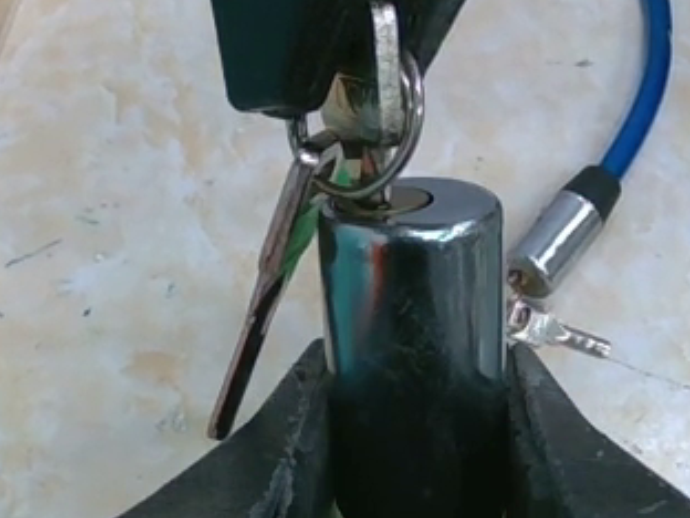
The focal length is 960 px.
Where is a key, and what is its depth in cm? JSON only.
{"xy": [315, 151], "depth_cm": 10.6}
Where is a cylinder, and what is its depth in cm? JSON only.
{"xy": [412, 251], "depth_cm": 9.9}
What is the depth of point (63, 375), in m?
0.372
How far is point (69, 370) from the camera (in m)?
0.373
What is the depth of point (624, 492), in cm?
9.0
